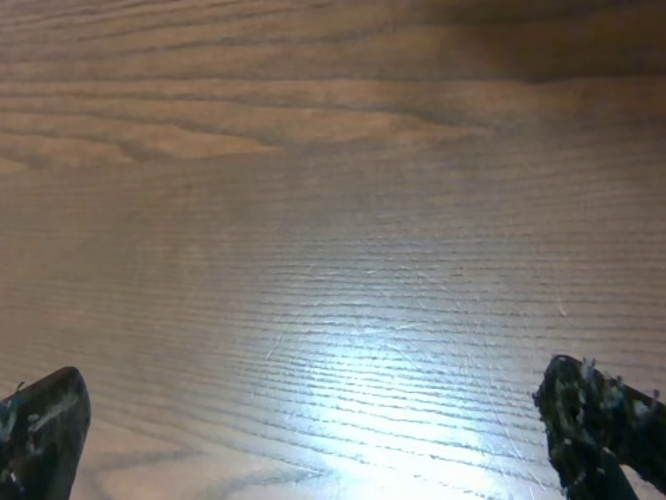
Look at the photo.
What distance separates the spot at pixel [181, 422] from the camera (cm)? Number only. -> 27.7
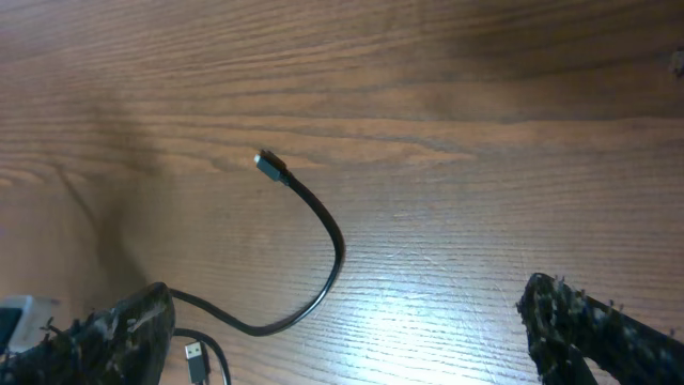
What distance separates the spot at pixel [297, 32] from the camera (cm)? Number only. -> 26.2
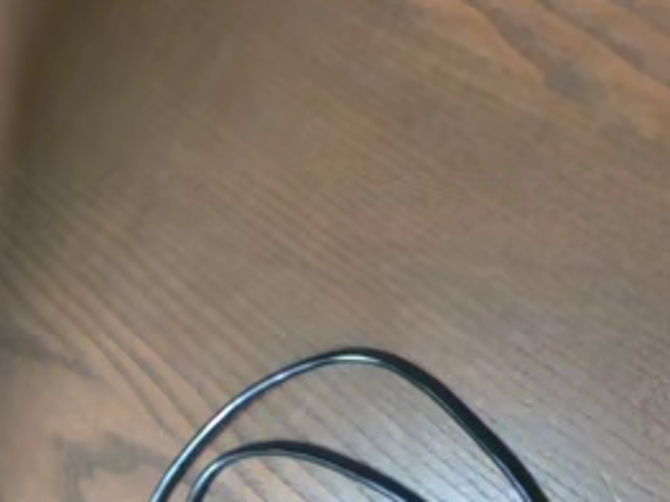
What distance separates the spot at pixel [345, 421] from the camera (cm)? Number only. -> 29.0
